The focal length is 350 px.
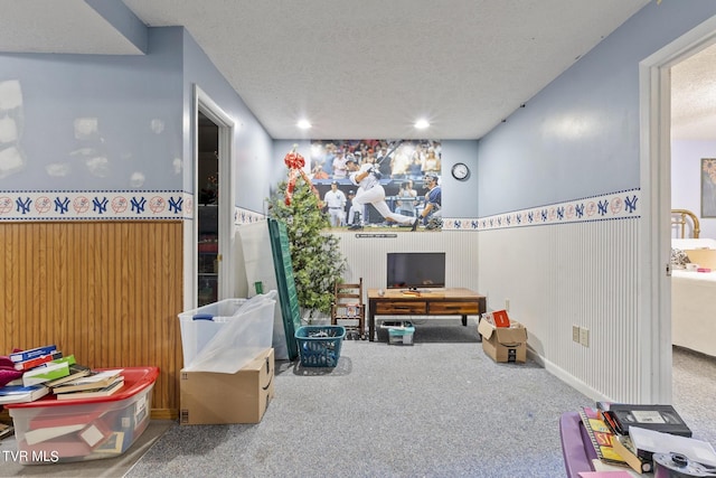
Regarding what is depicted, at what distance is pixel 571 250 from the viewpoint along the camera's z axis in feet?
8.86

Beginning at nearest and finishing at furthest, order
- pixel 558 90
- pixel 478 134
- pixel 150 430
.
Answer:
pixel 150 430 → pixel 558 90 → pixel 478 134

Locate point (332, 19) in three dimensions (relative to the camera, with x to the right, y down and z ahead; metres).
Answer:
(-0.16, -1.36, 2.14)

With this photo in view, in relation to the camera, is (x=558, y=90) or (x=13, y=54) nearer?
(x=13, y=54)

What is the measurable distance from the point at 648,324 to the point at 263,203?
3.66 metres

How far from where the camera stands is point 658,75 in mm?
1992

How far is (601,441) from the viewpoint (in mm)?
1022

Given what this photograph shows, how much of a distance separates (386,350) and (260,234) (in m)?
1.70

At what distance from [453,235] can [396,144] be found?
1.46 m

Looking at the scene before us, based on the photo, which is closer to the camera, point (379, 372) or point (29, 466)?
point (29, 466)

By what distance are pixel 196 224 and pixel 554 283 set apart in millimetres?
2865

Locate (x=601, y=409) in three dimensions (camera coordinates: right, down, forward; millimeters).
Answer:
(836, 585, 1189)

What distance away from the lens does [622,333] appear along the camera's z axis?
2195 mm

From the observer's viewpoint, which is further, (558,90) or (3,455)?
(558,90)

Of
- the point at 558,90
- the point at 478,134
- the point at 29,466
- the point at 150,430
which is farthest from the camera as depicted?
the point at 478,134

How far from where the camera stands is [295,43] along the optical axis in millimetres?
2391

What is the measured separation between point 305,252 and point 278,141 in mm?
1629

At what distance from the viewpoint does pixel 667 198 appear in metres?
1.99

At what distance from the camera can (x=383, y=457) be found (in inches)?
70.6

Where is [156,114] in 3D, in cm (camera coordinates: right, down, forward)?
(-128, -79, 220)

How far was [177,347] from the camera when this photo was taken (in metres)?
2.19

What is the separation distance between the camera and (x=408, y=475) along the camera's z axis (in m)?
1.66

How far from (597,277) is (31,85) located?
394 cm
